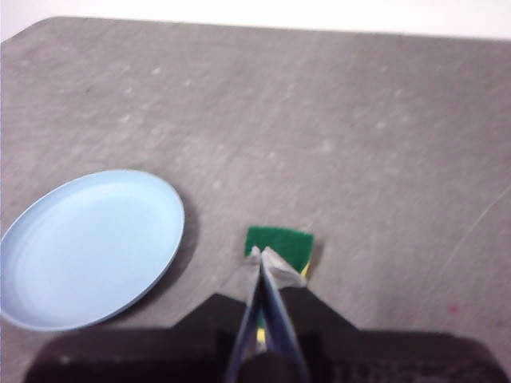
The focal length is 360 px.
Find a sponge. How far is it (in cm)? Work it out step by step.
Pixel: (291, 243)
Opposite edges: (246, 239), (310, 255)
Size in pixels = sqrt((310 - 246)^2 + (255 - 239)^2) = 66 px
Physical size: about 6.5 cm
Depth = focal length * physical size / size in pixels = 360 * 6.5 / 66 = 35.5 cm
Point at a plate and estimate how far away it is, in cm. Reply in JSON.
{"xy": [93, 245], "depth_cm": 40.5}
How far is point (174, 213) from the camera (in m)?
0.411
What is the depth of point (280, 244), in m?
0.349
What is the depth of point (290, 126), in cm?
53.0
